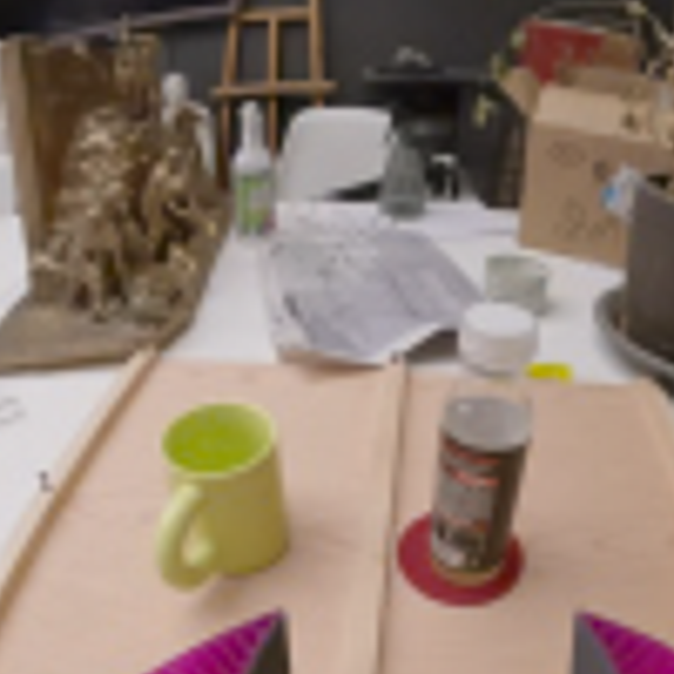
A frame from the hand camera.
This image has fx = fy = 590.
Along the camera's depth axis, how much farther is the red coaster located at (468, 589) than the small white cup located at (502, 333) (inches)? Reply in plain English.
The red coaster located at (468, 589) is farther from the camera than the small white cup located at (502, 333) by 2.7 inches.
Tell me the distance from the camera to the yellow-green mug located at (225, 495). Report lengths in inches. Reply in plain English.
The yellow-green mug located at (225, 495) lies at roughly 13.7 inches from the camera.
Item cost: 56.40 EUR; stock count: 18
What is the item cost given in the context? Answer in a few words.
56.40 EUR
Looking at this photo, what's the depth of the bottle located at (488, 481) (inches)? Reply in plain English.
Looking through the camera, the bottle located at (488, 481) is about 12.9 inches away.
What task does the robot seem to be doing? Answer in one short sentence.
It seems to be getting ready to handle the items on the wooden board, though nothing has been picked up yet.
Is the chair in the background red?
No, it's white.
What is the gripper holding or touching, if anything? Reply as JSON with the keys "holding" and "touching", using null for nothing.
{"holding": null, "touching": null}
please estimate depth for the spot located at (353, 596)
Report lengths in inches. Reply in plain English.
The picture puts the spot located at (353, 596) at a depth of 13.9 inches.
